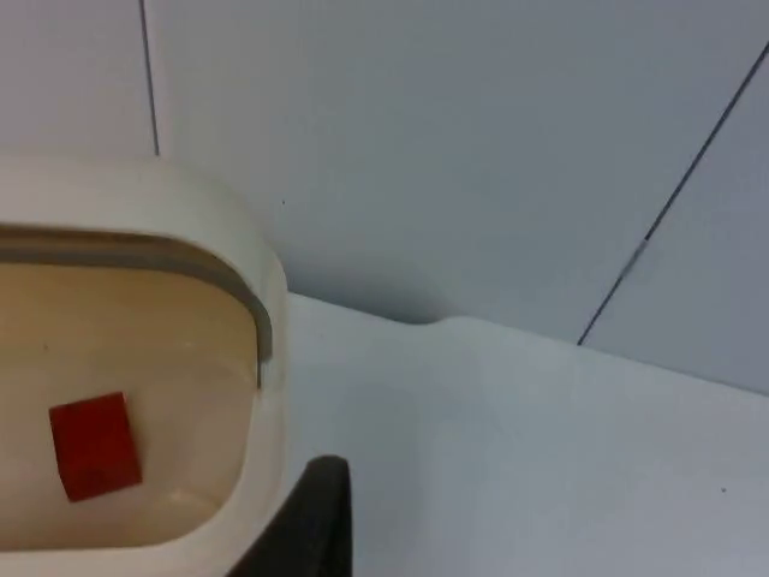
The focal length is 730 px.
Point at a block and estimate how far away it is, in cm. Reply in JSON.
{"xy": [94, 445], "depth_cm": 51.0}
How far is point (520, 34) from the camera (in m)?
0.478
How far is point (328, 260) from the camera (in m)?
0.679
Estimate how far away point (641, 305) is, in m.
0.647
